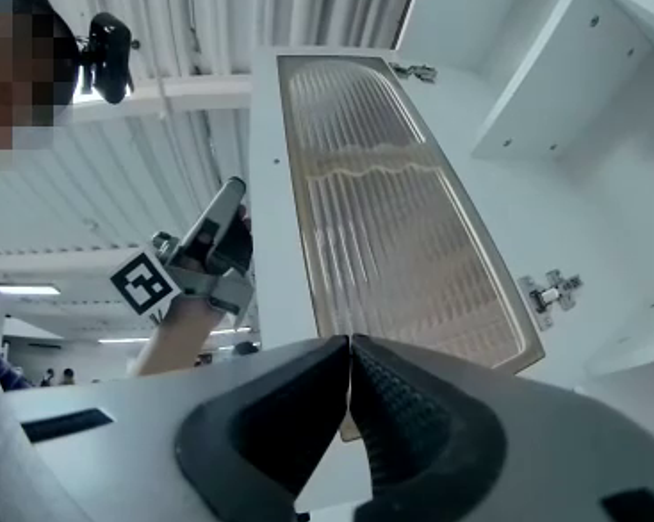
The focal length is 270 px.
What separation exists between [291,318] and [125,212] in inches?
109.87

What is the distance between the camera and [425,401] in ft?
0.23

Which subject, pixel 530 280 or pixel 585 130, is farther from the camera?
pixel 585 130

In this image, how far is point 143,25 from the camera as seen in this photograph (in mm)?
905

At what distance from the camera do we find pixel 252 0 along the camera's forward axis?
93.3 cm

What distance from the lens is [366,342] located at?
0.11 metres

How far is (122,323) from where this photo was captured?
3.13 metres

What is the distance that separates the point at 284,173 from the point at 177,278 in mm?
165

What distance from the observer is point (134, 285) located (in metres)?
0.27

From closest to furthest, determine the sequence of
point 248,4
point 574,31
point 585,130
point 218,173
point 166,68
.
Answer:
point 574,31 → point 585,130 → point 248,4 → point 166,68 → point 218,173

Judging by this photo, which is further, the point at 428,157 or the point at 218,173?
the point at 218,173

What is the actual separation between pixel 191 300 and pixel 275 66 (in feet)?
1.25

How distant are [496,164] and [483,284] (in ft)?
0.65

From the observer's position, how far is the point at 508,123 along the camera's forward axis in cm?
27.6

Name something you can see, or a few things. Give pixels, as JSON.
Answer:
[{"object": "ribbed glass", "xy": [391, 218]}]

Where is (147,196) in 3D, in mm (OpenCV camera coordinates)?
(-1585, -494, 2112)

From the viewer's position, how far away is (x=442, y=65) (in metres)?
0.46

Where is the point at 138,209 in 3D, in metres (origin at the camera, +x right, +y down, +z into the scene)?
(-1.760, -0.405, 2.236)
